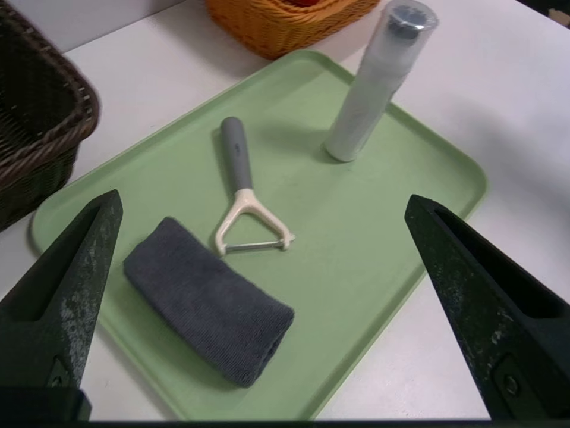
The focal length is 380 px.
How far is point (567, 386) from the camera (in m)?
0.062
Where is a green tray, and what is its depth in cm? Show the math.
Position in the image: (345, 275)
Opposite edges: (183, 116), (371, 344)
Size in pixels = sqrt((371 - 183)**2 + (344 - 116)**2) = 296 px
True size ~ 27.5 cm
Distance = focal length * true size / size in pixels = 380 * 27.5 / 296 = 35.3 cm
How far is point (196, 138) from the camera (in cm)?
39.1
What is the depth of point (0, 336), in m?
0.069
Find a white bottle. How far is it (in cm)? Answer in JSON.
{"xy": [409, 21], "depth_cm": 27.3}
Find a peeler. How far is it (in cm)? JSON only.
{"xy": [245, 204], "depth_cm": 34.3}
